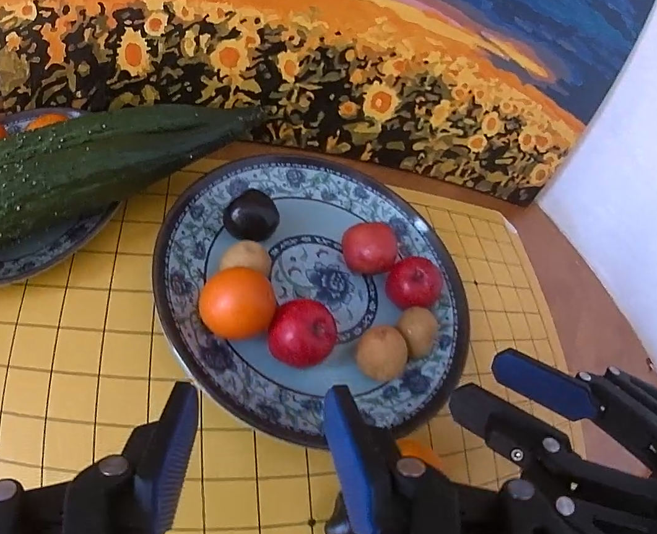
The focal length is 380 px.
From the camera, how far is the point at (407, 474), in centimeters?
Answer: 7.4
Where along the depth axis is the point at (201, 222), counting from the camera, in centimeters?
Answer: 19.2
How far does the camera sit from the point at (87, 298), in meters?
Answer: 0.155
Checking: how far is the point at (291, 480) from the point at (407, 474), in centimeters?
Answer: 9.3
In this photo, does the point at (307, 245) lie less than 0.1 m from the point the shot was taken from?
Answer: No.
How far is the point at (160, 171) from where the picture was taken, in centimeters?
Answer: 17.2
